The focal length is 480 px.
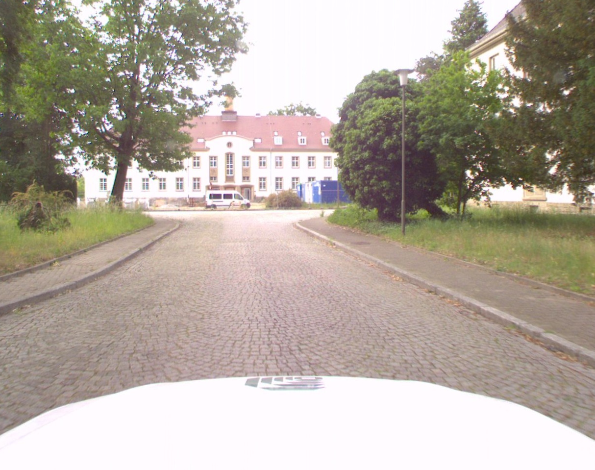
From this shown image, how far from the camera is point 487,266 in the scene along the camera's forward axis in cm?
996

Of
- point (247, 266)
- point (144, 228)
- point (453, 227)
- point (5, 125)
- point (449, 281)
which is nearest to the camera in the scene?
point (449, 281)

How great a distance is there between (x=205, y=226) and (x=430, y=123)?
44.1 feet

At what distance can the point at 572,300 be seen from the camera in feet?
23.7

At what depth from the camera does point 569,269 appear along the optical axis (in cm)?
856

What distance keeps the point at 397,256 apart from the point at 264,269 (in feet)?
12.9

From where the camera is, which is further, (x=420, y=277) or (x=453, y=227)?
(x=453, y=227)

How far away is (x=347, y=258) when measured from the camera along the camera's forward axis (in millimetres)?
12825

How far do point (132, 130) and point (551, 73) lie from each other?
22.8m

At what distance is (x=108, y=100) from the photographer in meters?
26.3

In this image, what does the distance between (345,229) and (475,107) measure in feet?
24.4

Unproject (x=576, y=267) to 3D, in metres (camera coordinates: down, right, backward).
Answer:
(0.54, 4.91, -8.70)

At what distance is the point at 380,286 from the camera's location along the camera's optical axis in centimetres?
857

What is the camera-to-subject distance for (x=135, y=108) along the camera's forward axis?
95.2ft

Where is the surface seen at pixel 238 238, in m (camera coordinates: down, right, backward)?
(0.12, -2.16, -17.27)

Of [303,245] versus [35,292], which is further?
[303,245]

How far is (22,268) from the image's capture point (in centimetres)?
961

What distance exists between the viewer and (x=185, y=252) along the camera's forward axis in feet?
45.6

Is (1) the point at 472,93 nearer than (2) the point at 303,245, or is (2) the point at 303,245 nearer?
(2) the point at 303,245

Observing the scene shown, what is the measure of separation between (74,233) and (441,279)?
1132cm

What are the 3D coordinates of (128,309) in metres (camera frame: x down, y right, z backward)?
(1.02, -2.38, -6.66)

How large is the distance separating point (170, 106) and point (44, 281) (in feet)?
75.1

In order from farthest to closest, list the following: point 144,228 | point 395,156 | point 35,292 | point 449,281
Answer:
1. point 144,228
2. point 395,156
3. point 449,281
4. point 35,292
